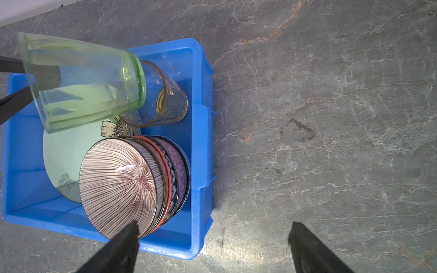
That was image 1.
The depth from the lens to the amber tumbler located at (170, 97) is twenty-three centimetres.
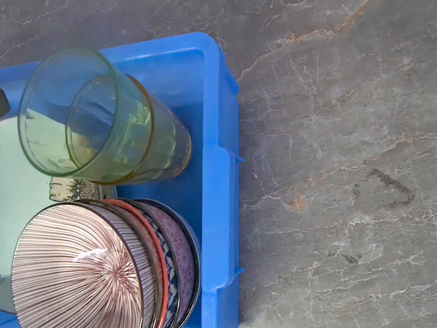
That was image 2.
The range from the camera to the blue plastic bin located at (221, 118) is twenty-two centimetres.
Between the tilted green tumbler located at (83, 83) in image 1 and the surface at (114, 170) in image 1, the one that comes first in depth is the tilted green tumbler located at (83, 83) in image 1.
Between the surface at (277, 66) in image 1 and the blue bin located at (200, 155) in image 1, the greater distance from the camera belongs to the surface at (277, 66) in image 1.
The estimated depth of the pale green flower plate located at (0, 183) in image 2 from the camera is thirty-seven centimetres.
